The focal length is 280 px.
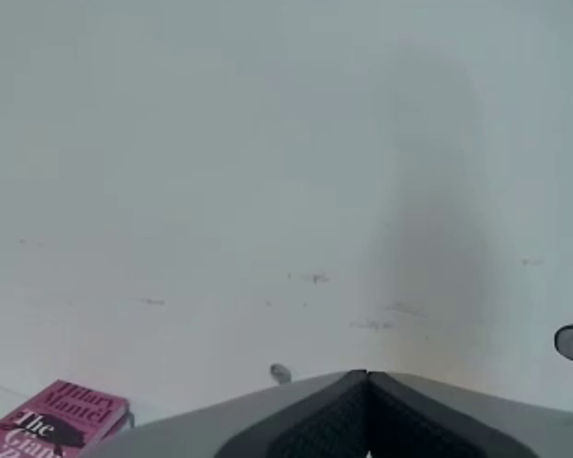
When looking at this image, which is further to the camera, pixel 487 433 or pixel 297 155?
pixel 297 155

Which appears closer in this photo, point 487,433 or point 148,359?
point 487,433

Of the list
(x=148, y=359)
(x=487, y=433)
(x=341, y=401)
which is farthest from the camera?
(x=148, y=359)

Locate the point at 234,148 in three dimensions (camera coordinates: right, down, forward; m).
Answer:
(-0.088, -0.134, 0.471)

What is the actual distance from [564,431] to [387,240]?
0.450m

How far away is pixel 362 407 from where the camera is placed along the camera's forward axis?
91 mm

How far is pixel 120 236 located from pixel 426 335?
0.580 meters

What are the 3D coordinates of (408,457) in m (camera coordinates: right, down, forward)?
(0.035, 0.075, 0.068)

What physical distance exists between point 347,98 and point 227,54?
23.1 centimetres

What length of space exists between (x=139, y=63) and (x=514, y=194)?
80.7 cm

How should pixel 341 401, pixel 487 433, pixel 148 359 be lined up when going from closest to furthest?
pixel 487 433, pixel 341 401, pixel 148 359

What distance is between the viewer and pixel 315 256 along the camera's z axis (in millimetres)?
470

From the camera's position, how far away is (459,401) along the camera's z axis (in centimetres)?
6.7

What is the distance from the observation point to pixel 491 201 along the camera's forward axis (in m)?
0.476

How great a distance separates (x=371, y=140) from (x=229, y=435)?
49.0 cm

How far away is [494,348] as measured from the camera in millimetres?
471

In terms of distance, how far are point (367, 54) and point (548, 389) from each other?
96.6cm

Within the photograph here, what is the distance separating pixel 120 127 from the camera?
1.537ft

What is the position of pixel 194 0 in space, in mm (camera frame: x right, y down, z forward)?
(-205, -437, 472)

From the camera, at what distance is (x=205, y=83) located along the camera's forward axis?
471mm

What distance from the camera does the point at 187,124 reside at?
1.541ft

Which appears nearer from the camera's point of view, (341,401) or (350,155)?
(341,401)

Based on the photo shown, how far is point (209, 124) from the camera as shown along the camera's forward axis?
1.542 ft
